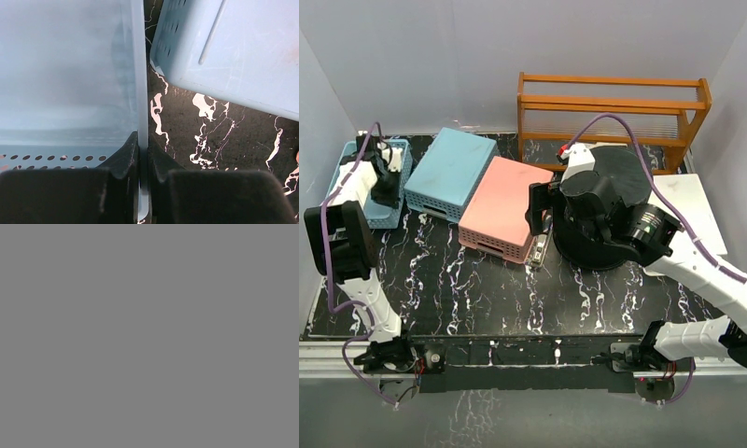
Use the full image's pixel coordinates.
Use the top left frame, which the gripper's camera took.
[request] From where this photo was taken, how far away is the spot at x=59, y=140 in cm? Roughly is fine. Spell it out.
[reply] twenty-one centimetres
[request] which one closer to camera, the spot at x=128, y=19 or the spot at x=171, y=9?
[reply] the spot at x=171, y=9
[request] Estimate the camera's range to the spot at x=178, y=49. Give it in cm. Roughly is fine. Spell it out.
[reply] nine centimetres
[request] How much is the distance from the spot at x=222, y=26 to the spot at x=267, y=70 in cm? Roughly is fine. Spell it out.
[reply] three centimetres
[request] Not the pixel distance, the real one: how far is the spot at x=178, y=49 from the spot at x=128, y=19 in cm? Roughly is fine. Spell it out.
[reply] nine centimetres
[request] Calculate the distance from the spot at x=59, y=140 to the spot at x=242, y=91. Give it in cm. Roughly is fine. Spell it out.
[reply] nineteen centimetres
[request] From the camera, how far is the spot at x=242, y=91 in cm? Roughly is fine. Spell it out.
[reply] ten centimetres
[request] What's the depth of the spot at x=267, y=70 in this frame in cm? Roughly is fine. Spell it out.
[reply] ten centimetres
